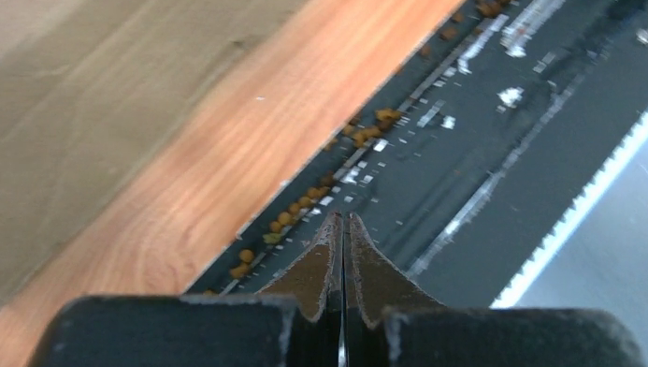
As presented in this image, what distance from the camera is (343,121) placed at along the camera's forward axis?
0.207 metres

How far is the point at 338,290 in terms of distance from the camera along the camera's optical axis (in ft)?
0.268

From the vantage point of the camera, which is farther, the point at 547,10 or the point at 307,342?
the point at 547,10

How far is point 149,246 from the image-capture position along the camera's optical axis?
190 mm

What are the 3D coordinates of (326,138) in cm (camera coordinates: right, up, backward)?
(0.2, 2.3, -20.5)

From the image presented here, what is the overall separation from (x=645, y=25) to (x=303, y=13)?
22.5 centimetres

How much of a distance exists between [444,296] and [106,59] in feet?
0.639

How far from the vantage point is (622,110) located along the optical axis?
0.807 ft

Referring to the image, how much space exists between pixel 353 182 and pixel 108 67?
0.393 feet

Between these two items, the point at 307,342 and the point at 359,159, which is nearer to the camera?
the point at 307,342

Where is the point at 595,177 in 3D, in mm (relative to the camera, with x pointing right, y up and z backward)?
(172, 4, -245)

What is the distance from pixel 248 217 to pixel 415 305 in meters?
0.138

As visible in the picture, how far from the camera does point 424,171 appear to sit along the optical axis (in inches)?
8.63

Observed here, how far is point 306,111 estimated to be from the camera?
7.98 inches

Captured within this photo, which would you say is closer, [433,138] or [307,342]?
[307,342]

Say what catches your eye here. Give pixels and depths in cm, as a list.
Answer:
- box [56,87]: 13.4 cm

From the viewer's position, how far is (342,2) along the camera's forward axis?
0.668 feet

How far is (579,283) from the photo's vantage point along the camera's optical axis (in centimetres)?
24.9
